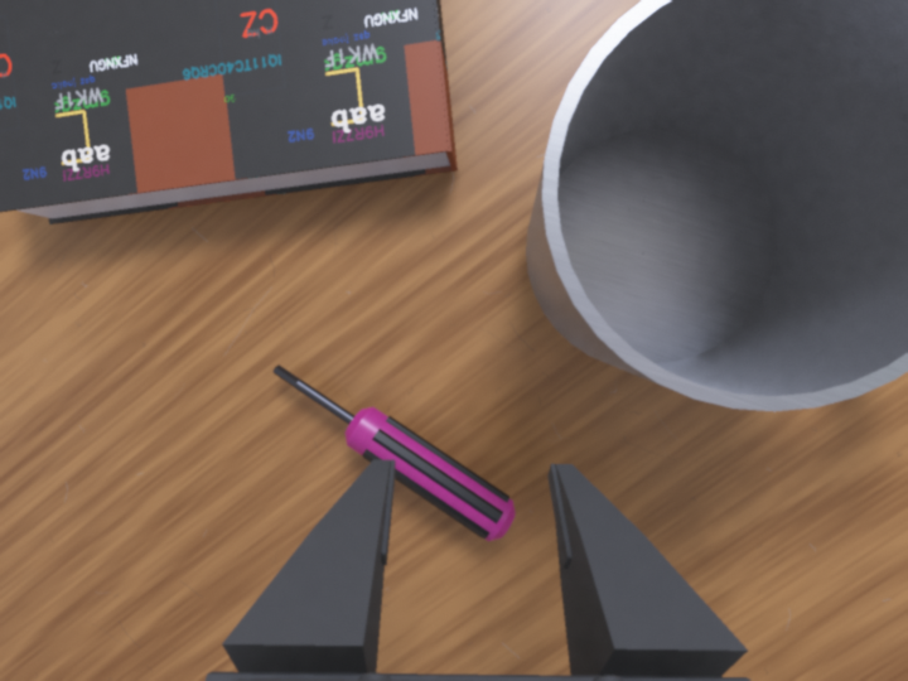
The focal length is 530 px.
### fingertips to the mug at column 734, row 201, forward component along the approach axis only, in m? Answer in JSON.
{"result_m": 0.093}

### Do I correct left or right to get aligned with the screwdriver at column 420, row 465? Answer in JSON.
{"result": "left"}

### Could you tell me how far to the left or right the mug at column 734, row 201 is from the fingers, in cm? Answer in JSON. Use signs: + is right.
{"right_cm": 9.3}

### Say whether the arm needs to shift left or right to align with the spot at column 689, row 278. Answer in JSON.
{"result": "right"}

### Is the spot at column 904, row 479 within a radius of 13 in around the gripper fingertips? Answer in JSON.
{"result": true}

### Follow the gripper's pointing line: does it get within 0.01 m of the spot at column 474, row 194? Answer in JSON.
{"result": false}

